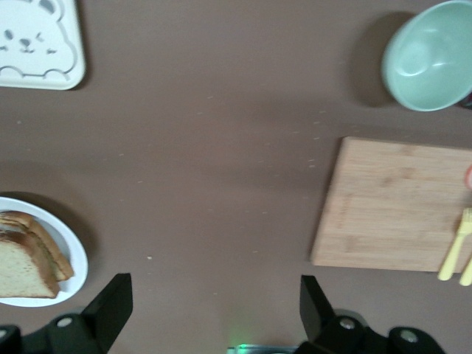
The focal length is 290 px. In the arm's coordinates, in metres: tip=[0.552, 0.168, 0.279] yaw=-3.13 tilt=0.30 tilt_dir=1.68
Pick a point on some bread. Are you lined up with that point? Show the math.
Bread: at (22, 221)
Going straight down, the gripper lands at: (222, 142)
Offset right in the picture ≈ -0.309 m
Offset up in the picture ≈ -0.111 m
Picture right, in the arm's axes = (cos(yaw), sin(yaw)) = (cos(-3.13), sin(-3.13)) = (-1.000, -0.012)
Picture up, in the arm's axes = (-sin(yaw), cos(yaw)) = (0.012, -1.000)
Move = offset right × picture right + offset up × picture up = -0.309 × (-1.000, -0.012) + (-0.111) × (0.012, -1.000) = (0.308, 0.115) m
Target = tip + move = (0.552, 0.168) + (0.308, 0.115) = (0.860, 0.283) m
Distance to move = √(0.308² + 0.115²) = 0.329 m
Lined up (within 0.02 m)? 0.329 ≥ 0.02, so no
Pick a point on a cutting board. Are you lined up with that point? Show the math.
Cutting board: at (397, 199)
Going straight down, the gripper lands at: (222, 142)
Offset right in the picture ≈ 0.280 m
Offset up in the picture ≈ -0.097 m
Picture right, in the arm's axes = (cos(yaw), sin(yaw)) = (cos(-3.13), sin(-3.13)) = (-1.000, -0.012)
Picture up, in the arm's axes = (-sin(yaw), cos(yaw)) = (0.012, -1.000)
Move = offset right × picture right + offset up × picture up = 0.280 × (-1.000, -0.012) + (-0.097) × (0.012, -1.000) = (-0.281, 0.094) m
Target = tip + move = (0.552, 0.168) + (-0.281, 0.094) = (0.271, 0.262) m
Distance to move = √((-0.281)² + 0.094²) = 0.296 m
Lined up (within 0.02 m)? 0.296 ≥ 0.02, so no
